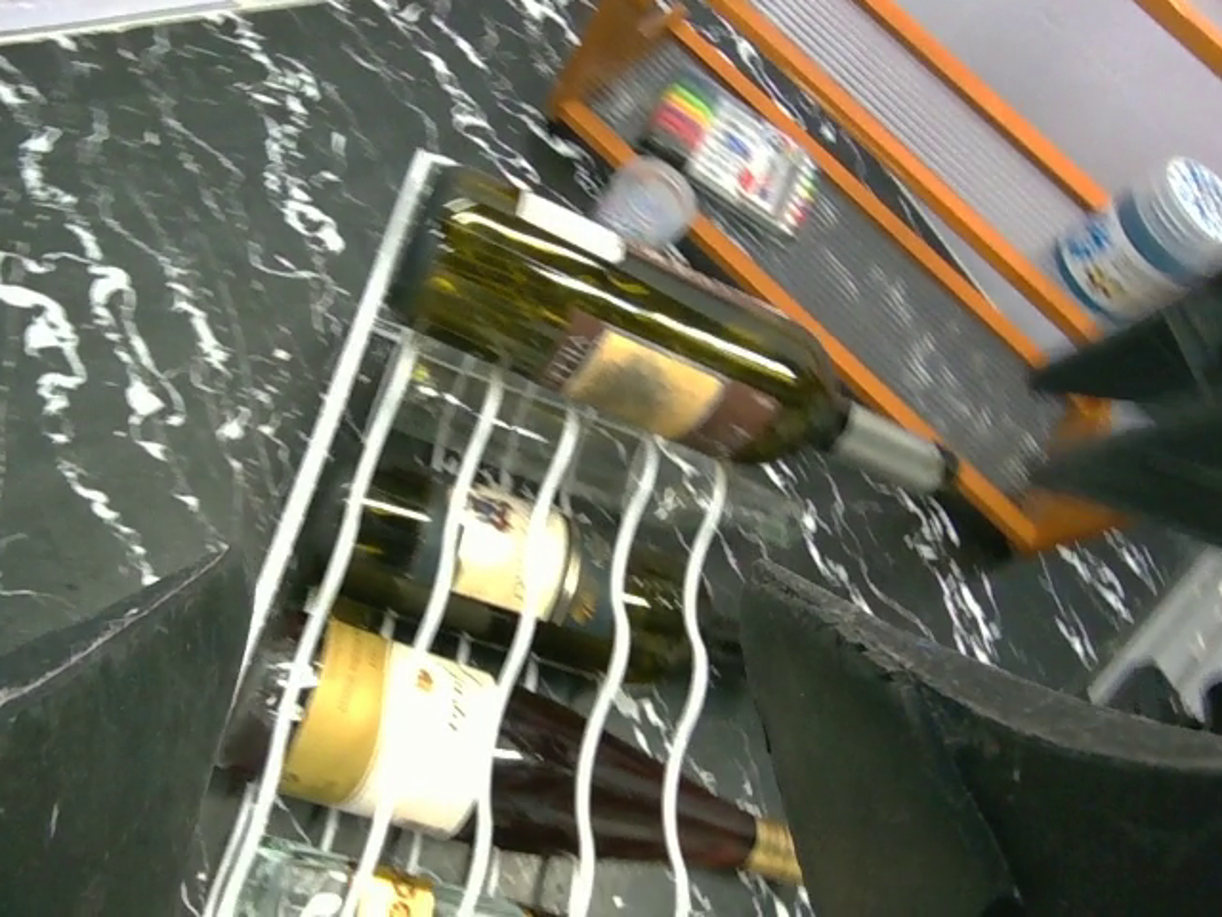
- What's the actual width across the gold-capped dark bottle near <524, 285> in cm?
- About 7.1 centimetres, judging by the image.
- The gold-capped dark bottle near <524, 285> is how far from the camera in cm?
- 33.5 centimetres from the camera.
